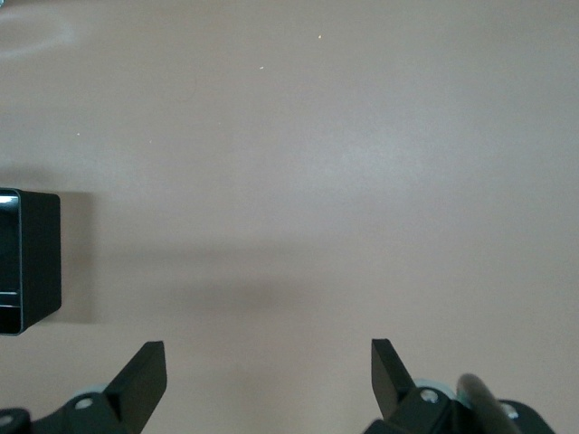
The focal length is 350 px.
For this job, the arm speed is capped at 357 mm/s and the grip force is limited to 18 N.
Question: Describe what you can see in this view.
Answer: A plain, pale greyish-beige surface with soft reflections fills most of the view. A black, box-like object with a glossy face is partly in view at the left edge, casting a shadow beside it. Two black gripper fingers come in from the bottom of the picture.

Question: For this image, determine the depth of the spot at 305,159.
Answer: 24.4 inches.

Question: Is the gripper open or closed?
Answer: It is open.

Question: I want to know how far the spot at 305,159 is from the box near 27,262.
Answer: 19.3 inches.

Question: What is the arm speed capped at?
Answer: 357 mm/s

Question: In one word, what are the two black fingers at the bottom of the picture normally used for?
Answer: Gripping

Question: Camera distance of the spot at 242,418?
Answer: 26.1 inches.

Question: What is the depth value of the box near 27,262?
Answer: 22.2 inches.

